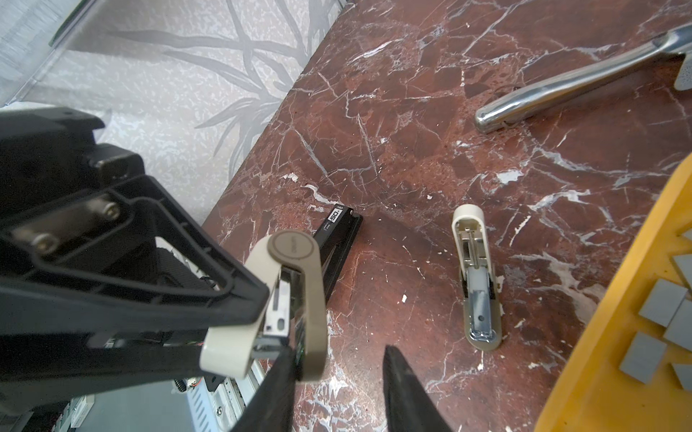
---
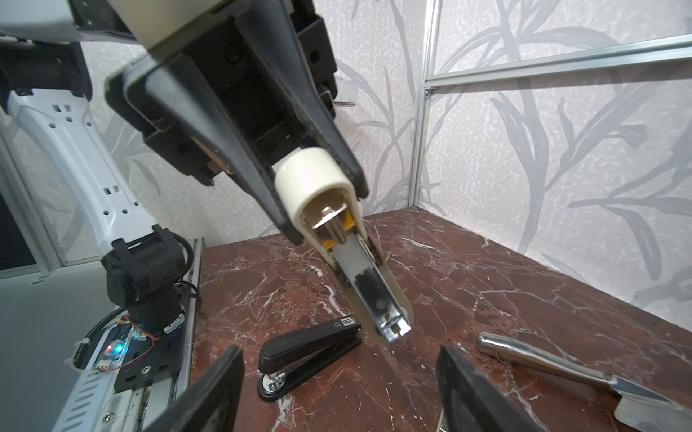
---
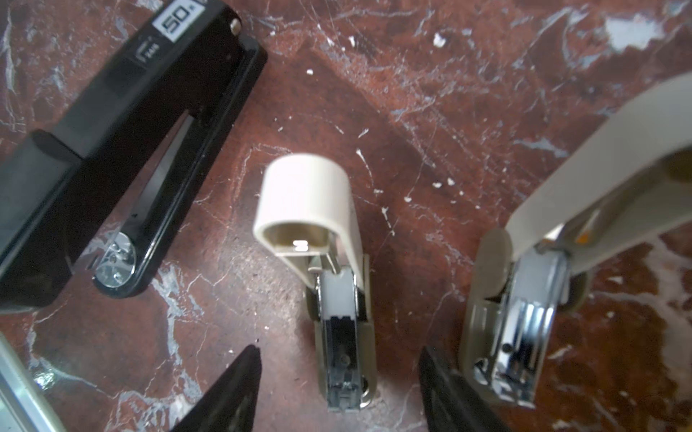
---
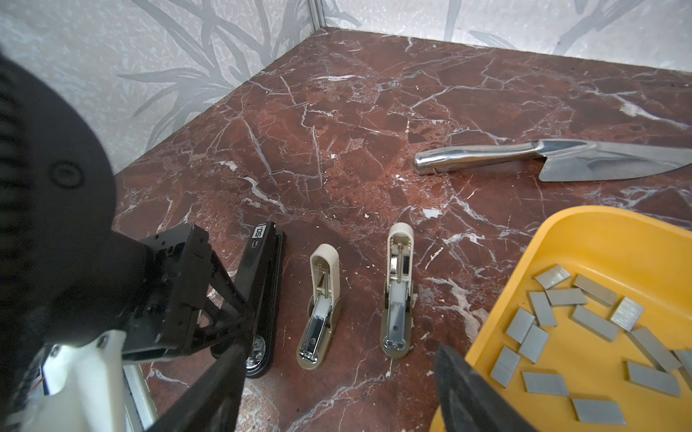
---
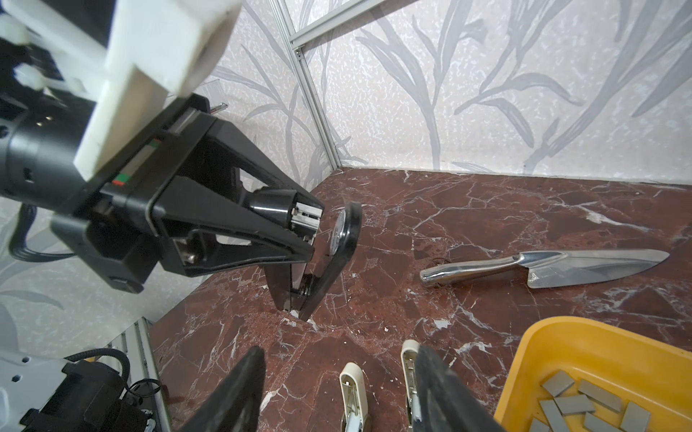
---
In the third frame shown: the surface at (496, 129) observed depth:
11.1 centimeters
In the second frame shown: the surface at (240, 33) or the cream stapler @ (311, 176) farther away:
the surface at (240, 33)
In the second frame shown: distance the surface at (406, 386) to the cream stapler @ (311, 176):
33.2 centimeters
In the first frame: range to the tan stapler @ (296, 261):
11.5 centimeters
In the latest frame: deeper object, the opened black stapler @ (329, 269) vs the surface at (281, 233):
the opened black stapler @ (329, 269)
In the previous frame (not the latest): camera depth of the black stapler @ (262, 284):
26.0 centimeters
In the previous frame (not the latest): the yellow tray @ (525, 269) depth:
17.7 centimeters
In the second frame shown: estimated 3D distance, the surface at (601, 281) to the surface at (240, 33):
72.5 centimeters
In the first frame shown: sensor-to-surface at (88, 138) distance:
9.7 centimeters
